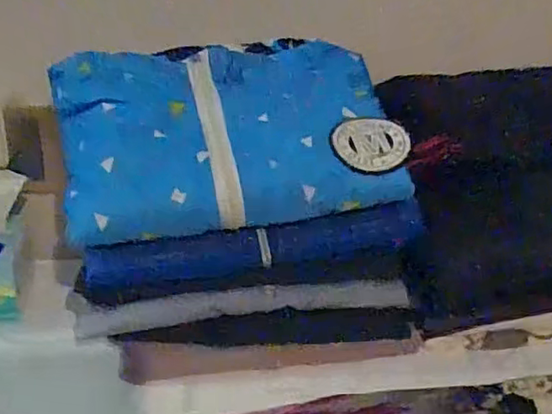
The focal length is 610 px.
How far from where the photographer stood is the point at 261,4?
78.6 centimetres

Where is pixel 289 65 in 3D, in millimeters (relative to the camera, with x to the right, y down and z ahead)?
(11, -119, 509)

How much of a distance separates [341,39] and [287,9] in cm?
8.9

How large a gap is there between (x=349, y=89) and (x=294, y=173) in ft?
0.344

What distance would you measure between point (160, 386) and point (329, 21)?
55.1cm

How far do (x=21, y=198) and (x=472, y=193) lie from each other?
403 millimetres

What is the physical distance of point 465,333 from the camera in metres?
0.542

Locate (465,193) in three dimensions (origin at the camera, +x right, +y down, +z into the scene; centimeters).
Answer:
(16.8, -1.2, 54.7)

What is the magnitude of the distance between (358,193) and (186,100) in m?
0.152

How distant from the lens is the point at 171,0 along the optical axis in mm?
754

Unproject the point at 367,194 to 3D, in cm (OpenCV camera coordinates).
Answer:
(6.2, -0.8, 41.9)

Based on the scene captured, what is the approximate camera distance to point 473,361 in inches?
21.19

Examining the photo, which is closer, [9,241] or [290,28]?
[9,241]

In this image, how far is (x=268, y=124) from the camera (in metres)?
0.443

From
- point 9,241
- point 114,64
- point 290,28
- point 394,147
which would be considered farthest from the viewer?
point 290,28

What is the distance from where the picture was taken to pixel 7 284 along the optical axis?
1.721 feet

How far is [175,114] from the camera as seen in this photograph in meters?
0.455

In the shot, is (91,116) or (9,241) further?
(9,241)

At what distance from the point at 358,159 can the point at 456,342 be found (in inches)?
8.59

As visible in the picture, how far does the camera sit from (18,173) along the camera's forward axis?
1.742ft

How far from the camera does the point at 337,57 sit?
1.739ft

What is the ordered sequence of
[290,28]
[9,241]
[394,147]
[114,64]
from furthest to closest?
[290,28] > [9,241] > [114,64] > [394,147]

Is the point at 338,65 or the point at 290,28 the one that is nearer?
the point at 338,65
